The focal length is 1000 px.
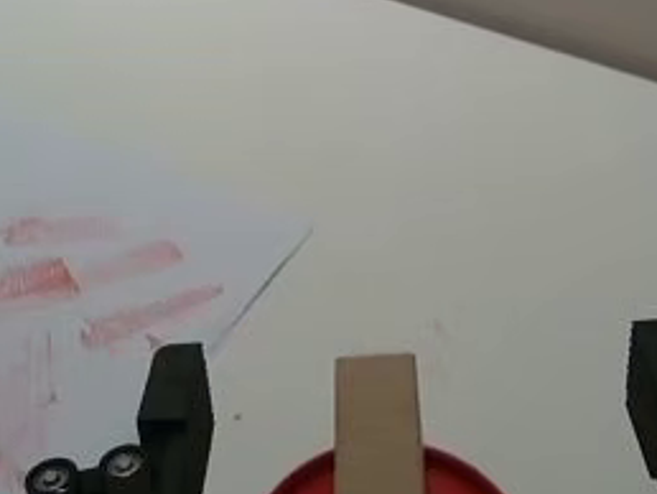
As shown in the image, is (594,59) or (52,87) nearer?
(52,87)

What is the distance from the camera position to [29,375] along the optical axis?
276mm

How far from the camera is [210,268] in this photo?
308 mm

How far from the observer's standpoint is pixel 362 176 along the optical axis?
1.121 ft

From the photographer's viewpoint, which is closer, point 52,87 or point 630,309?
point 630,309

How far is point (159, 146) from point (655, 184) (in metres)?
0.17

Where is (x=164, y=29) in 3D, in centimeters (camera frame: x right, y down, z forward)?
(-6.7, -8.9, 40.4)

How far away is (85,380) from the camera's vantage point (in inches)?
10.86

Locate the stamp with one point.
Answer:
[375,462]

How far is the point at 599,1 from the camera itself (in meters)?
0.40

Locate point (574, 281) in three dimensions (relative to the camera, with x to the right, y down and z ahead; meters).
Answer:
(0.077, 0.010, 0.312)

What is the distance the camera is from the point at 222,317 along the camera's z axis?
29.5cm

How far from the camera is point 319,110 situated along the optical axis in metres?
0.37

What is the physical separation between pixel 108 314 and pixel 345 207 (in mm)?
84

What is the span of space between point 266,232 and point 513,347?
3.34 inches

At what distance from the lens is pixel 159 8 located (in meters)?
0.42
